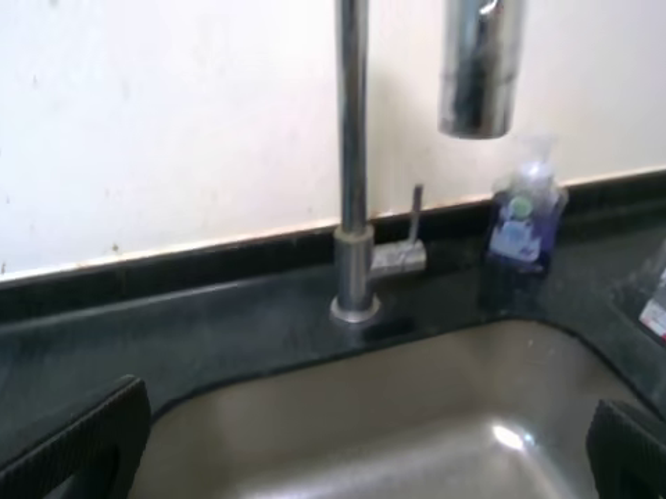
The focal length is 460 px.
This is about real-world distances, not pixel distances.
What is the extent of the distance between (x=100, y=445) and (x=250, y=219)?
0.426m

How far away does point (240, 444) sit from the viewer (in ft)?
1.447

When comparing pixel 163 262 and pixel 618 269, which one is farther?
pixel 618 269

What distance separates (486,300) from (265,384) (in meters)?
0.247

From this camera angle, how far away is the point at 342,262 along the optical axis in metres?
0.428

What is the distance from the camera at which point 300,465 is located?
0.483 m

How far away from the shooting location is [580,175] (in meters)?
0.603

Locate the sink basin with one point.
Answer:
(385, 417)

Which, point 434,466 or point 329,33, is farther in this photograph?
point 434,466

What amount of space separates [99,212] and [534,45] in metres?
0.487

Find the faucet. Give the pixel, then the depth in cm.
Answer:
(355, 167), 38.1 cm

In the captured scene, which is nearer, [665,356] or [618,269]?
[665,356]

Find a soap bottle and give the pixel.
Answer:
[521, 229]

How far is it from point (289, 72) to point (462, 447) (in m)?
0.454

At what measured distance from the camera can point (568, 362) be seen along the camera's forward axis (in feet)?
1.481

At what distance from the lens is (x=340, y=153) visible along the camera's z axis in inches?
14.94

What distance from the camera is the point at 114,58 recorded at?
39.1 centimetres

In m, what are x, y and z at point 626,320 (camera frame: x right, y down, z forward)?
(0.304, 0.074, 0.445)

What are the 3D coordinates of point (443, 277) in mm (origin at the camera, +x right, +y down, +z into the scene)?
(128, 33, 518)

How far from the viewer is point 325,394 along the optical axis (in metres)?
0.444
